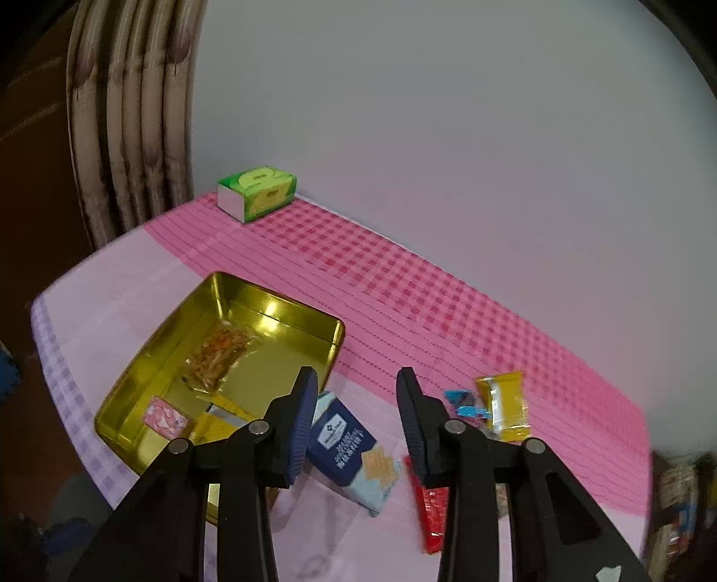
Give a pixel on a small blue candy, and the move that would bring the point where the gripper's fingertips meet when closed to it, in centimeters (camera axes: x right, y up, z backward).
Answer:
(464,403), offset (12.2, -7.9, -16.2)

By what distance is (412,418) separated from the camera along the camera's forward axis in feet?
0.29

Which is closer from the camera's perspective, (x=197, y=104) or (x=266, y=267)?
(x=266, y=267)

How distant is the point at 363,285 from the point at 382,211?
0.17m

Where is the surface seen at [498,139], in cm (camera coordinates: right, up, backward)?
(21.6, 25.5, -33.1)

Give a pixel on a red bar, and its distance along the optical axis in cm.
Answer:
(433, 515), 20.7 cm

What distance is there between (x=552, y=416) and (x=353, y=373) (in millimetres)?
328

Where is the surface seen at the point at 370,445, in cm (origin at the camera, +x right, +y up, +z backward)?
(1.1, -12.3, -21.9)

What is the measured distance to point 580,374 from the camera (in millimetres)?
411

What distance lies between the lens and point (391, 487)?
0.706ft

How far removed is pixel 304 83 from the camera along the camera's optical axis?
415 millimetres

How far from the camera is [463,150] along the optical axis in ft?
1.22

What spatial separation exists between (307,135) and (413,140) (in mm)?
227

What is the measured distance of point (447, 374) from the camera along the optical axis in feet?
1.14

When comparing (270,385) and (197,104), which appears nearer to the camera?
(270,385)

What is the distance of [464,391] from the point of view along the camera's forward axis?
1.018ft

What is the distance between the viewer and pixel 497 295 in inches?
18.95

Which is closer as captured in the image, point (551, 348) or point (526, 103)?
point (526, 103)

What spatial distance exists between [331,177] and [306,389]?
0.51 metres
